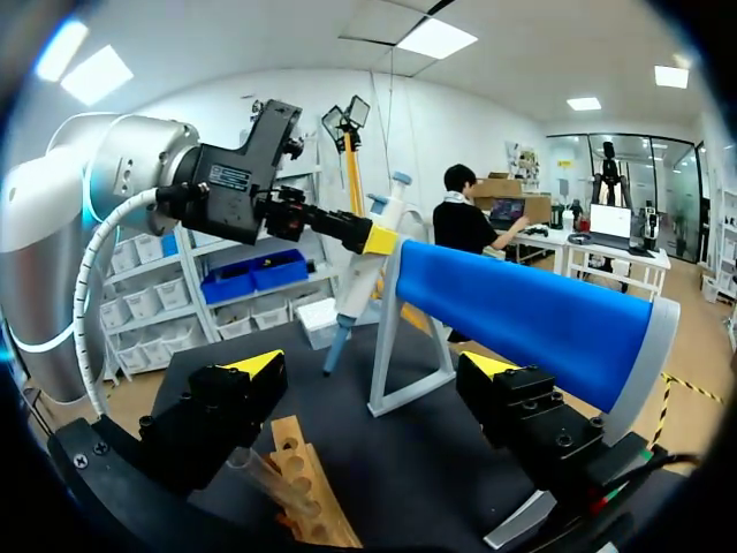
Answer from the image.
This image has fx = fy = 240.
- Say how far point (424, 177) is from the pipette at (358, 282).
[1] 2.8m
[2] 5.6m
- 1
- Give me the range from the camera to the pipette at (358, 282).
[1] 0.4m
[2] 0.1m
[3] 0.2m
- 3
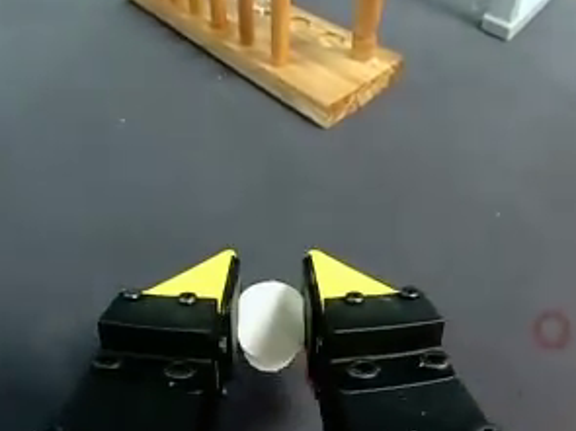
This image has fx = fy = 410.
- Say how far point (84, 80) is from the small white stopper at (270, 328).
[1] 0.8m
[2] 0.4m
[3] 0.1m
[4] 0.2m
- 4
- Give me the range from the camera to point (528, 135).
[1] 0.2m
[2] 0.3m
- 1
